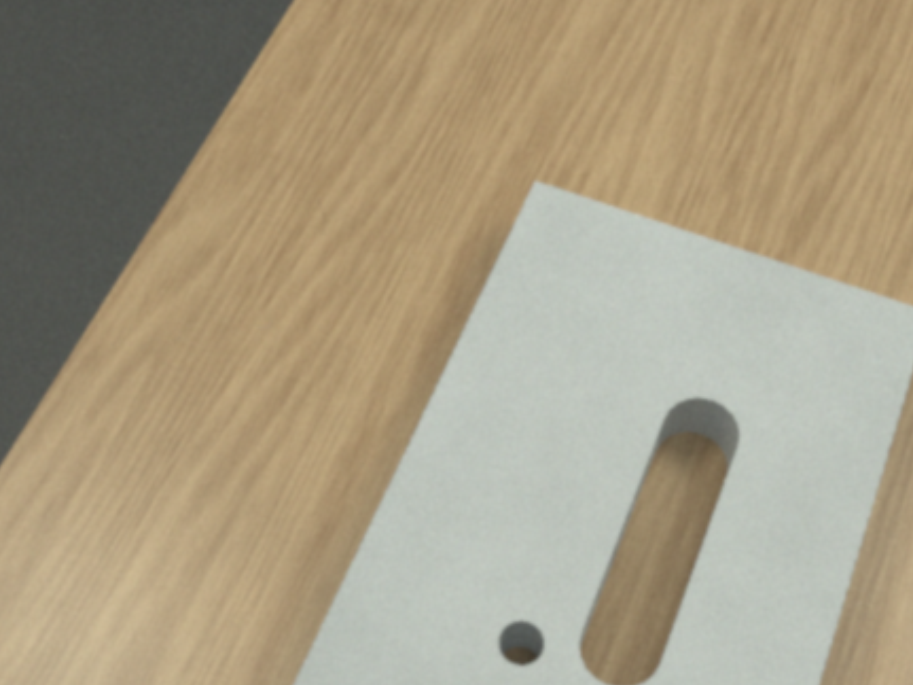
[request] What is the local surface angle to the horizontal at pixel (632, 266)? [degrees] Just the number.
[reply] 0
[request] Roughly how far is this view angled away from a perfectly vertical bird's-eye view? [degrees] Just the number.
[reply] 29
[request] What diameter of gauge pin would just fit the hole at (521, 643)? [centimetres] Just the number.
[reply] 1.4
